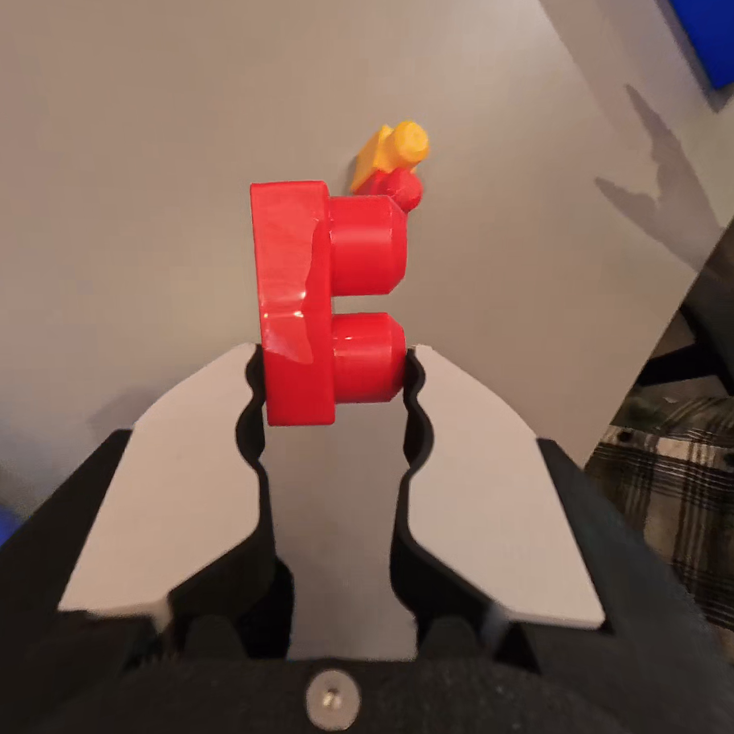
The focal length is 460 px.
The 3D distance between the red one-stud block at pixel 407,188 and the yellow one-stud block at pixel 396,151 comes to three centimetres.
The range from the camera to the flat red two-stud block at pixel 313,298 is twelve centimetres.
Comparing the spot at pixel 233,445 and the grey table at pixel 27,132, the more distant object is the grey table at pixel 27,132.
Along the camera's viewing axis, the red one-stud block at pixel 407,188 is thirty centimetres out.
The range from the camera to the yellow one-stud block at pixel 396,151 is thirty centimetres.
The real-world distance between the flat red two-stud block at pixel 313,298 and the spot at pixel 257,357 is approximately two centimetres.
